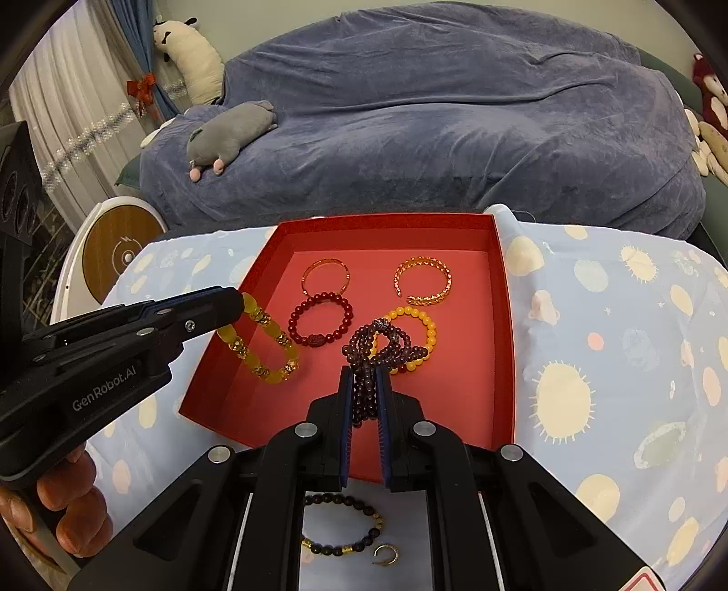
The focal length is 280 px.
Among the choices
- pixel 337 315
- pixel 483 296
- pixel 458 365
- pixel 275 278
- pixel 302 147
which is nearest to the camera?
pixel 458 365

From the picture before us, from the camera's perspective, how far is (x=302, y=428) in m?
0.079

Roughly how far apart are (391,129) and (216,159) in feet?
2.121

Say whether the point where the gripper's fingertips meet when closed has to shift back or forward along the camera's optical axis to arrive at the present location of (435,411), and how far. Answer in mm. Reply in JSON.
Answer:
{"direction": "forward", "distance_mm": 68}

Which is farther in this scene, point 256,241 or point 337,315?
point 256,241

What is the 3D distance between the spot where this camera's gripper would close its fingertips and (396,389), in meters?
0.094

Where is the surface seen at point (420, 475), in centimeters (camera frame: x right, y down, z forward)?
(1.5, 4.6, 6.6)

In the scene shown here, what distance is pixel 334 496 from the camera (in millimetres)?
170

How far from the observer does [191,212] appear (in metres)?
0.947

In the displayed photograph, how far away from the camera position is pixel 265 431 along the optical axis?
0.212m

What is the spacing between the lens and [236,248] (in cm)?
39.6

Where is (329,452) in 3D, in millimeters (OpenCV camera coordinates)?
(-11, 42, 74)

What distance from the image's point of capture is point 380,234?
299 mm

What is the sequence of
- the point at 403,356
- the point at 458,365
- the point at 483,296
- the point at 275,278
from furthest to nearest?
the point at 275,278 > the point at 483,296 > the point at 458,365 > the point at 403,356

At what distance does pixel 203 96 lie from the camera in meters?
1.116

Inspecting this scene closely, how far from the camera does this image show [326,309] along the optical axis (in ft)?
0.921

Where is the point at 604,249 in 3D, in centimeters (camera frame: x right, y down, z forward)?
(29.5, -6.9, 24.9)

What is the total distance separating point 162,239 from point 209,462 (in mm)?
658

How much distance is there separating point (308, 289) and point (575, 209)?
77.2cm

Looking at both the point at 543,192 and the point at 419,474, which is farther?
the point at 543,192

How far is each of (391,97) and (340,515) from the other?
3.902 feet

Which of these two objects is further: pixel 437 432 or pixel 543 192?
pixel 543 192

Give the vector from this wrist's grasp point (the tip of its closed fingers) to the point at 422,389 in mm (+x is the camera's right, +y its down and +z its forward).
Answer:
(44, 29, 81)

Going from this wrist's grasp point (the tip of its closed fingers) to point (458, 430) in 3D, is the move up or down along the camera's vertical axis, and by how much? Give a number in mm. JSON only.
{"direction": "down", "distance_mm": 54}

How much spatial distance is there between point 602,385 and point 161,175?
141.7 centimetres

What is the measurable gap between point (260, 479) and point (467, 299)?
0.768 feet

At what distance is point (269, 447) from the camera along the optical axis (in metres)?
0.070
